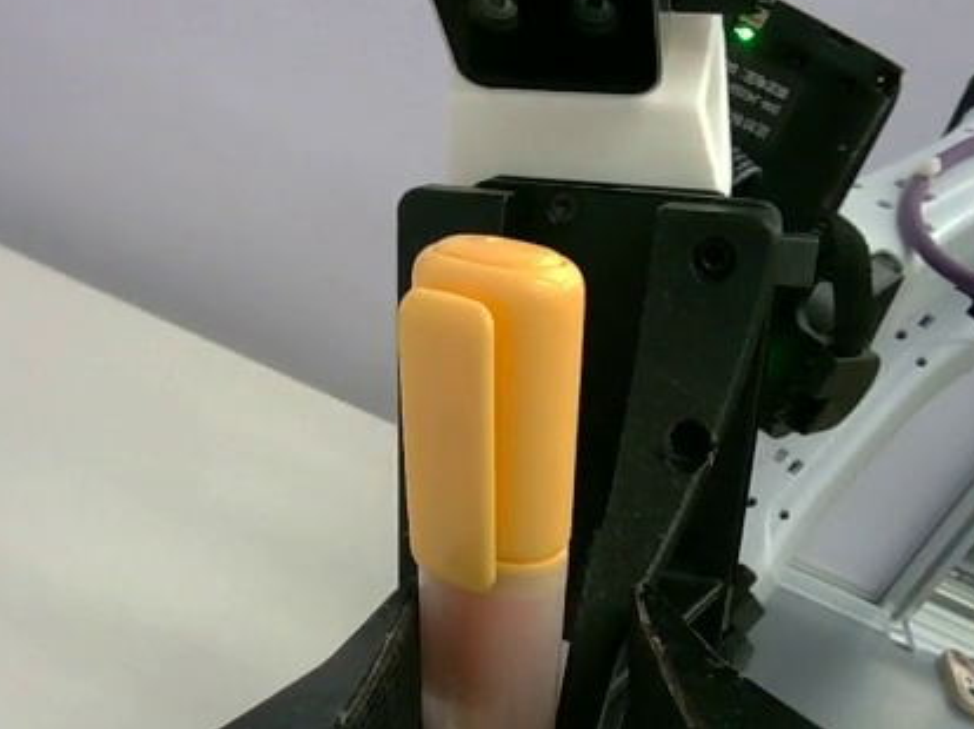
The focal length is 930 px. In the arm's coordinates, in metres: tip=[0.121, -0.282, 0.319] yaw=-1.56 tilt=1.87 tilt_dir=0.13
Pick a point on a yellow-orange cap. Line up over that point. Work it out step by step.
Yellow-orange cap: at (495, 306)
Where the gripper would land: below the image
Offset right in the image ≈ -0.021 m
Offset up in the image ≈ -0.013 m (measured in the arm's xy plane; from this camera angle, the point appears above the landing spot)
Image right, in the arm's axes = (cos(yaw), sin(yaw)) = (cos(-1.56), sin(-1.56)) = (0.011, -1.000)
Image up, in the arm's axes = (-sin(yaw), cos(yaw)) = (1.000, 0.011)
Move = offset right · image right + offset up · image up = -0.021 · (0.011, -1.000) + (-0.013) · (1.000, 0.011) = (-0.013, 0.021) m
Target = tip + move = (0.121, -0.282) + (-0.013, 0.021) = (0.108, -0.261) m
Distance to move = √((-0.013)² + 0.021²) = 0.025 m
Lined up before the move (within 0.02 m)? 0.025 ≥ 0.02, so no
